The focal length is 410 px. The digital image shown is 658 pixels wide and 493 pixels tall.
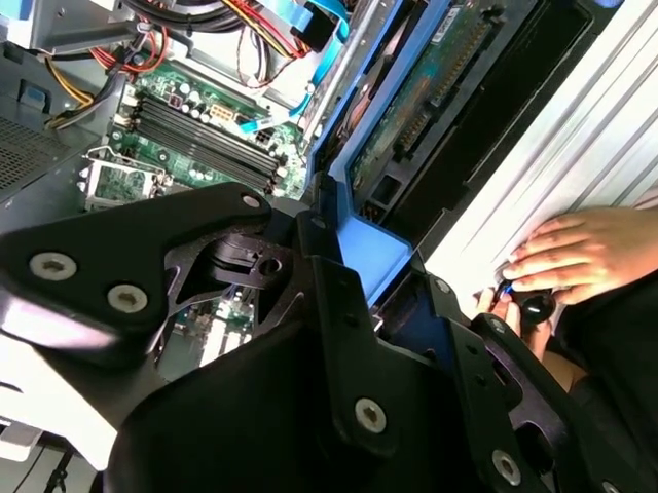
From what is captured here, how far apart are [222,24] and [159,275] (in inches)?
11.21

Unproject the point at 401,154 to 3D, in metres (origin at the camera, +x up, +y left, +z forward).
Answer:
(0.029, -0.024, 0.130)

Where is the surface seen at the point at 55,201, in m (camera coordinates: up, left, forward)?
(0.036, 0.230, 0.340)

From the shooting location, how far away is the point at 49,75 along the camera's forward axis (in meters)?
0.355

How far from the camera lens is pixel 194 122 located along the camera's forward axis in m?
0.365

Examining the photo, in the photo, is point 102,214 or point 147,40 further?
point 147,40

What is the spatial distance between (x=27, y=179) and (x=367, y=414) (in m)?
0.323

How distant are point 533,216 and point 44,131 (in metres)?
0.489

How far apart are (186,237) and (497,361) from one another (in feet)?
0.290

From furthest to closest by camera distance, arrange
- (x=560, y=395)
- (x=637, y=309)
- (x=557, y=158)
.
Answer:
(x=637, y=309)
(x=557, y=158)
(x=560, y=395)

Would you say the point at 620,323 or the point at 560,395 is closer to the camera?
the point at 560,395

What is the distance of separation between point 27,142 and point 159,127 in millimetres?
102

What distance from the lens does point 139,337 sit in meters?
0.065

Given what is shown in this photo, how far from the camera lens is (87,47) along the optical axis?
9.94 inches

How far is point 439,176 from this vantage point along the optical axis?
5.09 inches

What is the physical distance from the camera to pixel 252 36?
31.5 cm

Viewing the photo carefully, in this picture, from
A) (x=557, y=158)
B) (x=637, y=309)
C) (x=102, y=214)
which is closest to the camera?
(x=102, y=214)

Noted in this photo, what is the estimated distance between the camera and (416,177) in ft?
0.430

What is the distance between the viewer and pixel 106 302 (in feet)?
0.211

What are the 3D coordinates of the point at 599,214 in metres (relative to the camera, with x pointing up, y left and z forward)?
(0.033, -0.294, 0.436)

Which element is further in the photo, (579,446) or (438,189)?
(438,189)

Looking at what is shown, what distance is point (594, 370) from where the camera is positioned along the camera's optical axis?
618 millimetres

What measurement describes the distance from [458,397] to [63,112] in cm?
39.4
